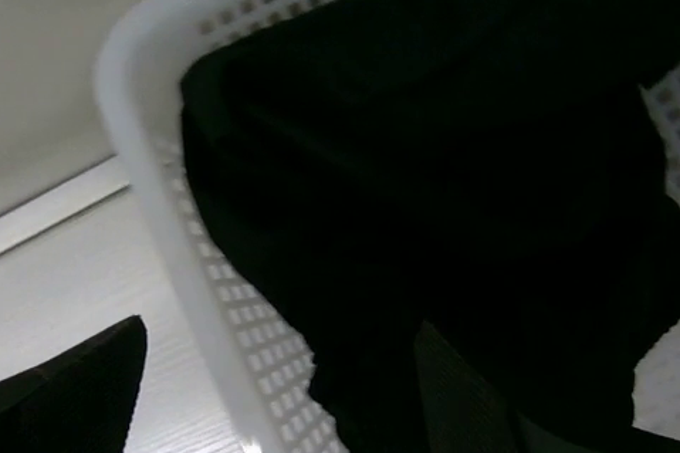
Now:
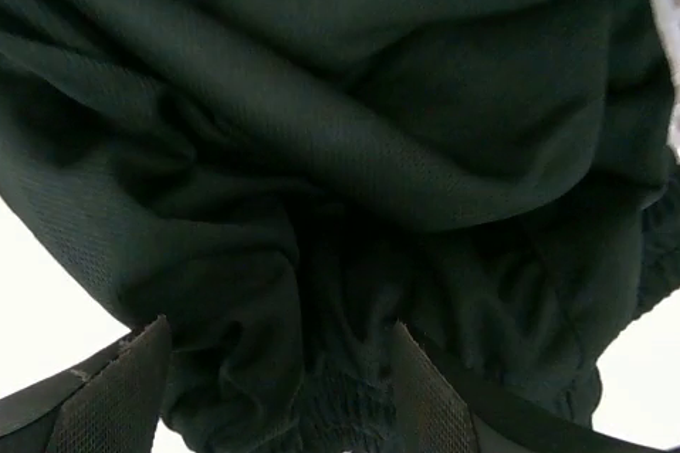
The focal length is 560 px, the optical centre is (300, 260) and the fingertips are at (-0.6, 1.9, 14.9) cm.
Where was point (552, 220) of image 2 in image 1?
[586, 255]
